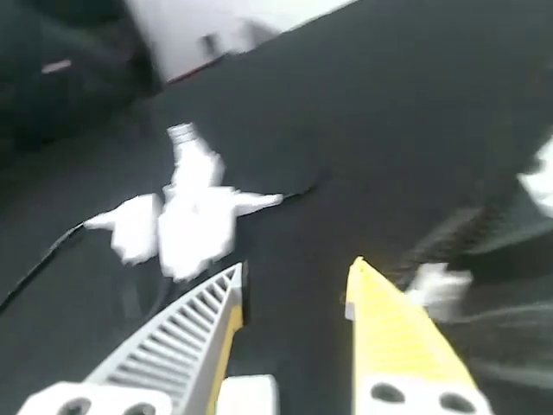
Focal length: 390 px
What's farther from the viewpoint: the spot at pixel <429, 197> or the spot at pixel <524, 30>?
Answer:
The spot at pixel <524, 30>
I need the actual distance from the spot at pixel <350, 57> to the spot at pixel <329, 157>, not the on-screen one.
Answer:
6.2 in
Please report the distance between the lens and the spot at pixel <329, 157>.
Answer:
13.7 in
